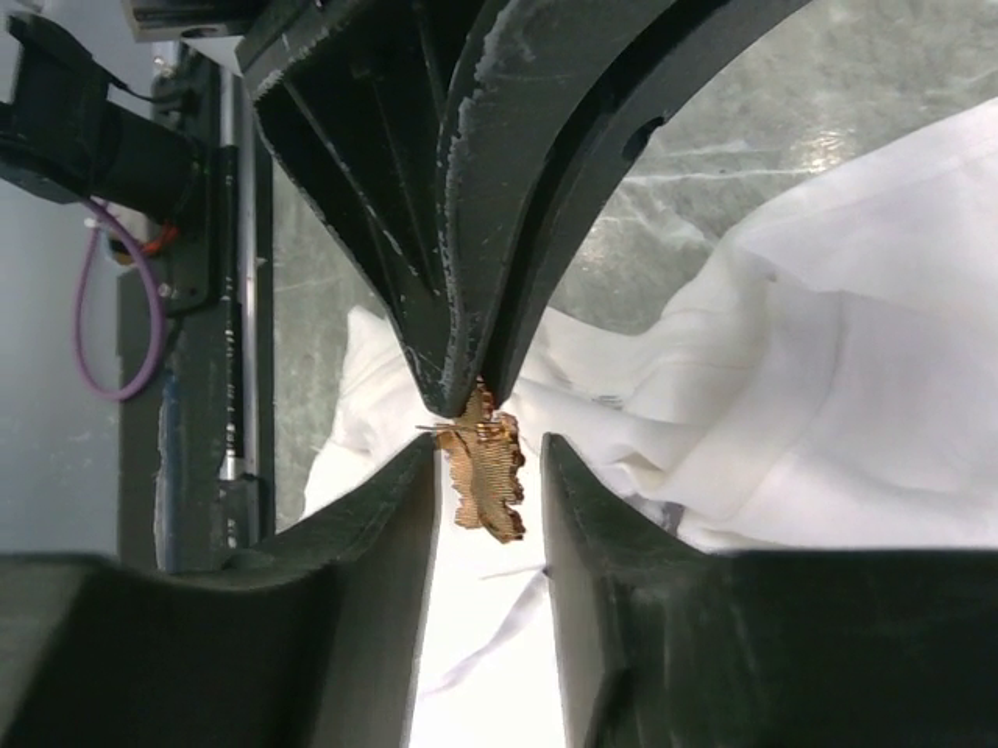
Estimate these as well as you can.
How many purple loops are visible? One
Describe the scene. A black gripper reaches down from the top, holding a small golden-brown, ribbed piece above rumpled white cloth on a grey surface. Two blurry dark gripper fingers point in from the bottom edge. On the left are a dark rail with a metal rod and a looped cable.
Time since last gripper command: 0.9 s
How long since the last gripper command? It has been 0.9 s since the last gripper command.
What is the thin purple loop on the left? It looks like a purple cable.
